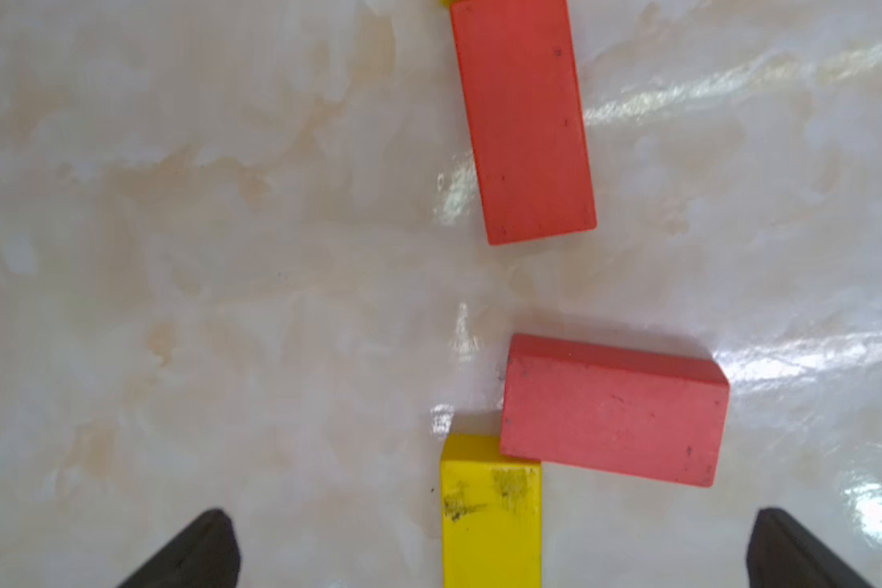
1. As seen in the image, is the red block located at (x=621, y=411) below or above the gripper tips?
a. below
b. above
b.
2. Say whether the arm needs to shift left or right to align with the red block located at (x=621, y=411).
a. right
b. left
a.
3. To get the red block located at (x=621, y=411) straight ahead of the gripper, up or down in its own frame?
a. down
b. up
a.
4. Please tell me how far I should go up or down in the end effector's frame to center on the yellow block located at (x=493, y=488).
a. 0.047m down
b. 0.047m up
a.
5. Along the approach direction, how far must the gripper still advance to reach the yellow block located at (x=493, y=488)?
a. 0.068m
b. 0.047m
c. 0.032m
b.
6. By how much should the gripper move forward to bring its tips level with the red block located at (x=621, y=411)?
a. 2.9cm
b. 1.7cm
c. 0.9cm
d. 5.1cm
d.
